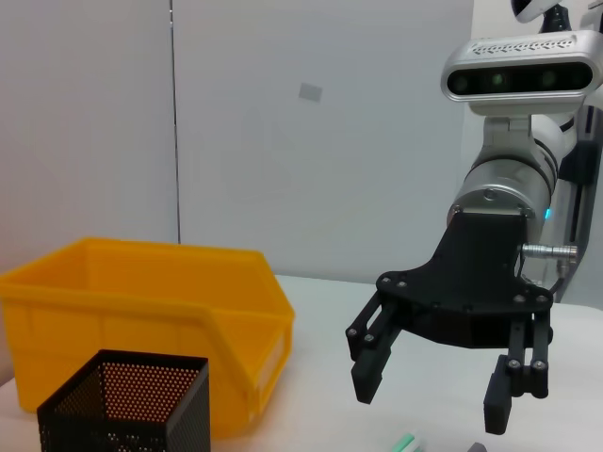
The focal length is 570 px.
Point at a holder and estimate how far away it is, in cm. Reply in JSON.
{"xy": [123, 406], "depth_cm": 36.8}
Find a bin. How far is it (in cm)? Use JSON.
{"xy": [142, 301], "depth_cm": 41.4}
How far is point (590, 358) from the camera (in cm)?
59.7
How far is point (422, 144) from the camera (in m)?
0.755
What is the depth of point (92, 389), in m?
0.351
